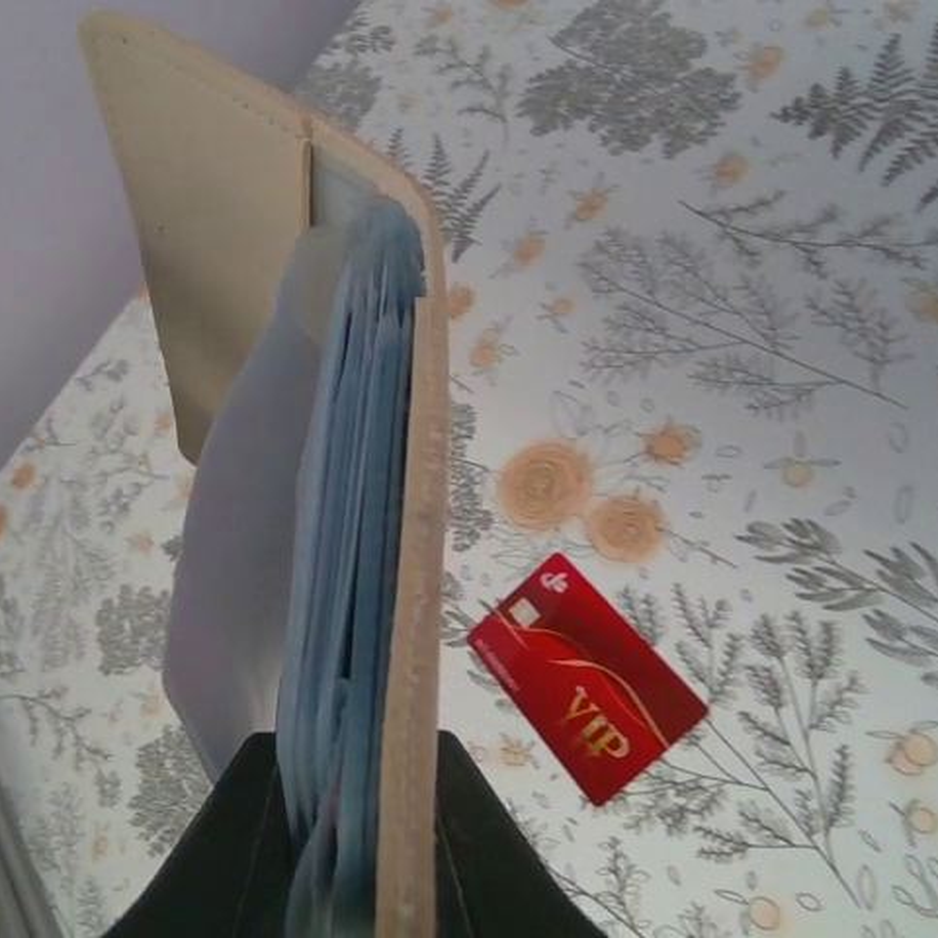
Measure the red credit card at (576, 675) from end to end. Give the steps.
Actual span: about 8.2 cm
Edges: (507, 598), (653, 759)
Apparent span = sqrt((653 - 507)^2 + (759 - 598)^2) = 217 px
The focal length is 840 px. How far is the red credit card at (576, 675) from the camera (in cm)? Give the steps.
Distance = focal length * actual span / apparent span = 840 * 8.2 / 217 = 31.7 cm
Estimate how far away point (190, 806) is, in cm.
39.7
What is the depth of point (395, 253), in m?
0.091
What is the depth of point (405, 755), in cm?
6.7
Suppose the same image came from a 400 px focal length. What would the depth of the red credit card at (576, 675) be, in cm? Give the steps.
Distance = focal length * actual span / apparent span = 400 * 8.2 / 217 = 15.1 cm
